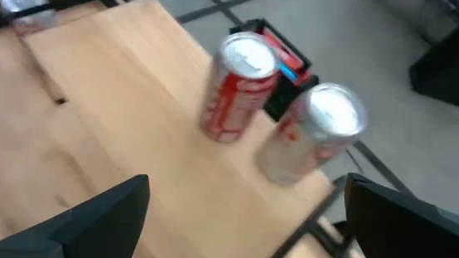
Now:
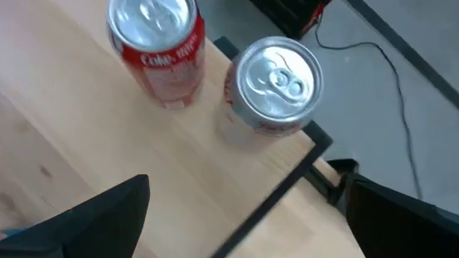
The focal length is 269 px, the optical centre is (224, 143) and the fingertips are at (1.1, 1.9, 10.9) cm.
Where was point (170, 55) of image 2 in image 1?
[259, 83]
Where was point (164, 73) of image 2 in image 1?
[248, 98]
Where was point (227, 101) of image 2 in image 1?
[294, 123]
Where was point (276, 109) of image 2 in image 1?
[336, 127]
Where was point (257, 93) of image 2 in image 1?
[322, 114]
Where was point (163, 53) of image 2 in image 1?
[256, 80]
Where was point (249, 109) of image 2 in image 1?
[318, 125]
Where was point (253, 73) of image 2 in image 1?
[319, 101]
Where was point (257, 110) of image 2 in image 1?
[323, 125]
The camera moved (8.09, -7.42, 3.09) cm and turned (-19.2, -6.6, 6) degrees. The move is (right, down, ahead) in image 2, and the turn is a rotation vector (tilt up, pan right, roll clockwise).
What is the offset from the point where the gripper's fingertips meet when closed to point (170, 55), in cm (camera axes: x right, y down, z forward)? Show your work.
Match in image 1: (259, 83)
Lens distortion: small
Corrected for the turn = (259, 83) rotated by (19.2, 6.6, -6) degrees = (286, -32)
Shift in x = 286 - 170 = 116 px
Pixels from centre = 286 - 224 = 62 px
Depth = (focal length * move right - pixels from centre * move ahead) / shift = (269 * 8.09 - 62 * 3.09) / 116 = (2176.21 - 191.58) / 116 = 1984.63 / 116 = 17.1 cm
Right of the camera = (x - centre x) * depth / focal length = (170 - 224) * 17.1 / 269 = -3.4 cm
Down from the camera = (y - centre y) * depth / focal length = (55 - 143) * 17.1 / 269 = -5.6 cm
From the fingertips = (right, down, depth) - fingertips = (-3.4, -5.6, 17.1) - (1.1, 1.9, 10.9) = (-4.5, -7.5, 6.2) cm
Between the fingers? no
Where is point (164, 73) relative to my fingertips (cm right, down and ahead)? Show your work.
Match in image 1: (248, 98)
Lens distortion: small
Corrected for the turn = (248, 98) rotated by (19.2, 6.6, -6) degrees = (274, -11)
Shift in x = 274 - 164 = 110 px
Pixels from centre = 274 - 224 = 50 px
Depth = (focal length * move right - pixels from centre * move ahead) / shift = (269 * 8.09 - 50 * 3.09) / 110 = (2176.21 - 154.5) / 110 = 2021.71 / 110 = 18.4 cm
Right of the camera = (x - centre x) * depth / focal length = (164 - 224) * 18.4 / 269 = -4.1 cm
Down from the camera = (y - centre y) * depth / focal length = (73 - 143) * 18.4 / 269 = -4.8 cm
From the fingertips = (right, down, depth) - fingertips = (-4.1, -4.8, 18.4) - (1.1, 1.9, 10.9) = (-5.2, -6.7, 7.5) cm
Between the fingers? no
